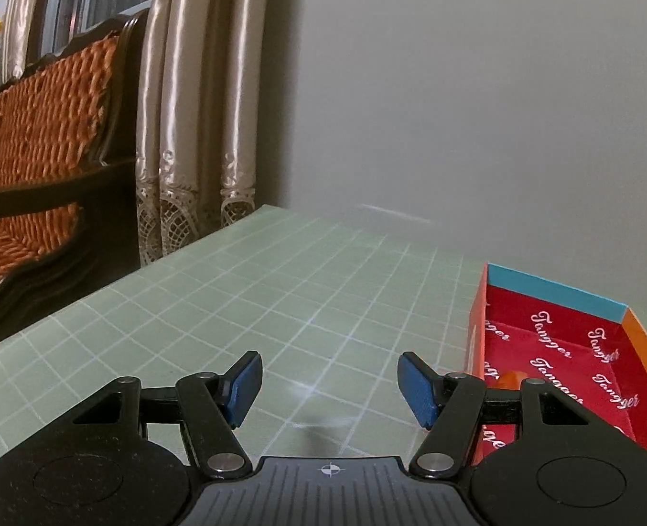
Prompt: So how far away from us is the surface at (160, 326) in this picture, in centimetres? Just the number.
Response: 26.1

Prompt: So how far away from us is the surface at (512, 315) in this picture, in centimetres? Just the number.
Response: 30.4

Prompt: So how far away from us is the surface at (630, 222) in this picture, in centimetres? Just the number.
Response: 38.4

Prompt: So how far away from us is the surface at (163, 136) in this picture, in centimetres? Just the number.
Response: 49.6

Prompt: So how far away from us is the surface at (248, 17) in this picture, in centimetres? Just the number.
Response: 46.1

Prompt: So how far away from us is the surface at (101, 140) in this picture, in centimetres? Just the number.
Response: 56.6

